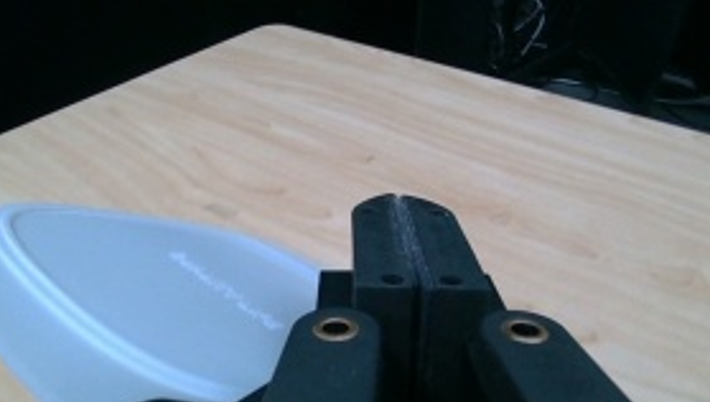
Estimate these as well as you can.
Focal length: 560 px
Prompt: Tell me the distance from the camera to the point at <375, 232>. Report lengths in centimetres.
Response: Somewhere near 9.8 cm.

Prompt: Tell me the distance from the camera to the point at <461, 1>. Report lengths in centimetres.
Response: Somewhere near 148.0 cm.

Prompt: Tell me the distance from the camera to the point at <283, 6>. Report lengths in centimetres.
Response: Somewhere near 137.2 cm.

